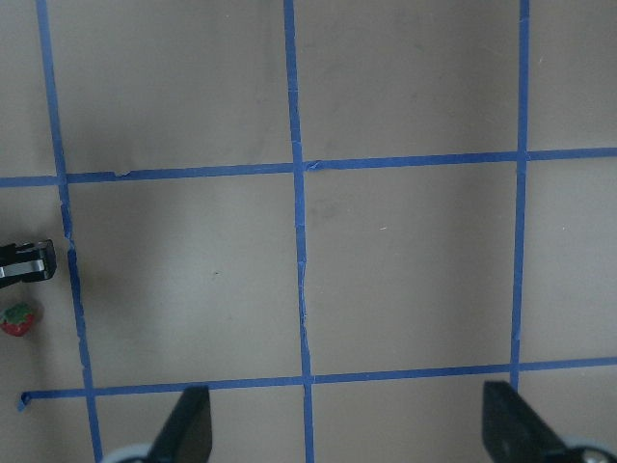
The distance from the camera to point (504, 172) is 47.4 cm.
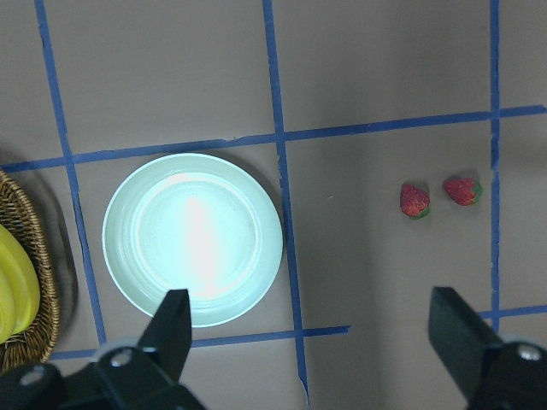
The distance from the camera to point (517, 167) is 45.2 cm.
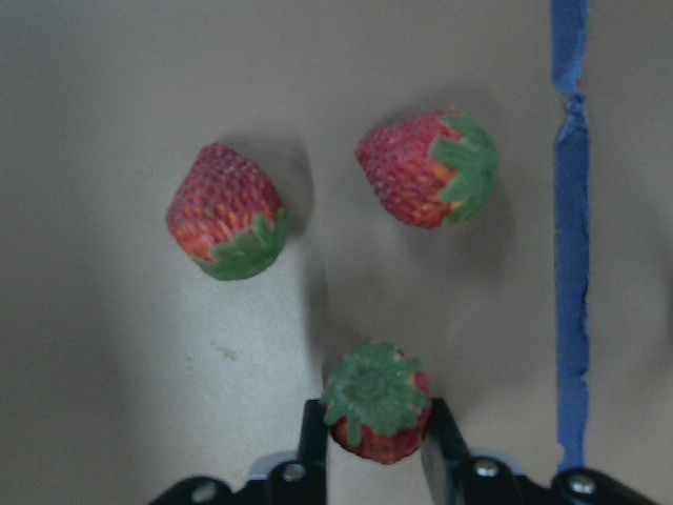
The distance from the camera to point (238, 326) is 16.0 cm.
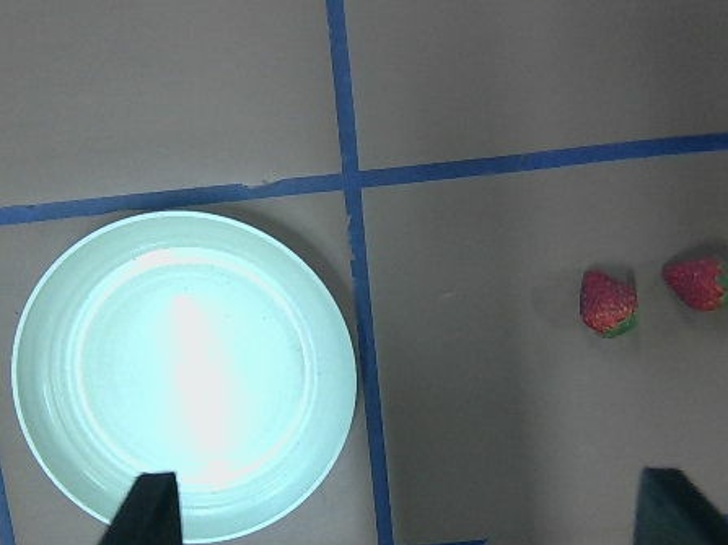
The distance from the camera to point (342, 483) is 47.1 cm.
